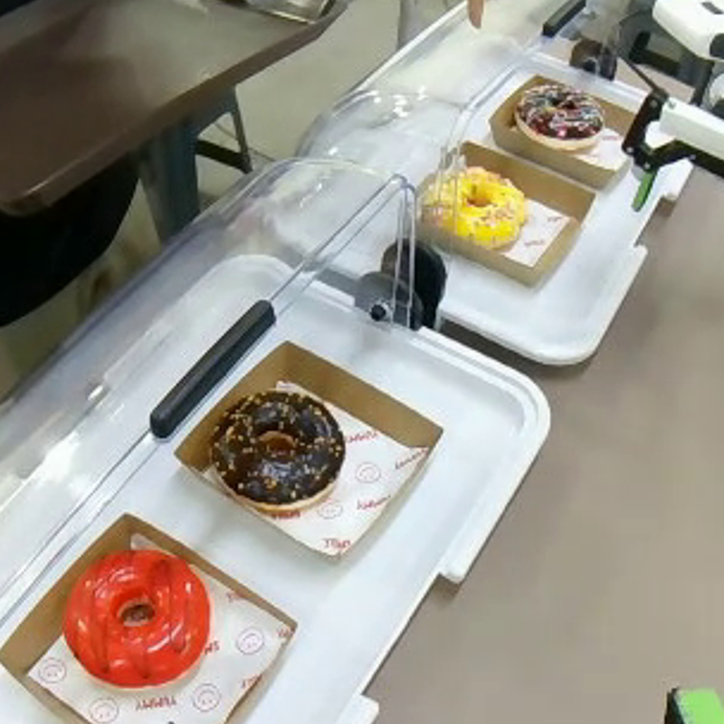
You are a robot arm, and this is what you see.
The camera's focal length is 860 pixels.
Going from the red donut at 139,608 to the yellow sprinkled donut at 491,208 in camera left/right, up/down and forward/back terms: 10.1 in to the right, 12.7 in up and 8.8 in forward.
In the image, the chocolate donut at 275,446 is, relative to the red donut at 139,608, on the right.
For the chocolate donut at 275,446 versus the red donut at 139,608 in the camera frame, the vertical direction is up.
